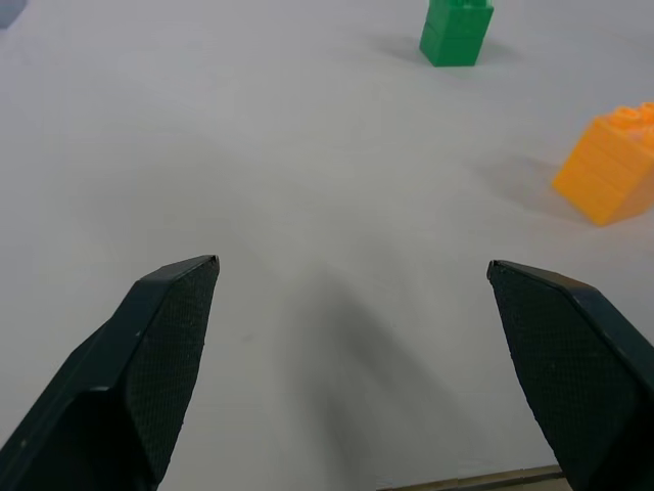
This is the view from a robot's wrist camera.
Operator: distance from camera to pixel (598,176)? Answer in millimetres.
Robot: Around 184mm.
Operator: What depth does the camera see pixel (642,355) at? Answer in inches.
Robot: Estimated at 2.4in.
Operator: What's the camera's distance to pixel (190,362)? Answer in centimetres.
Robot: Looks like 8.1cm.
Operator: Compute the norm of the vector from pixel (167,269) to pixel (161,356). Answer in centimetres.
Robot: Roughly 2.9cm.
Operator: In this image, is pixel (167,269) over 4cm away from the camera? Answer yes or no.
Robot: Yes.
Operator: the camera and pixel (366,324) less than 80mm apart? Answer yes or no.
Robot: No.
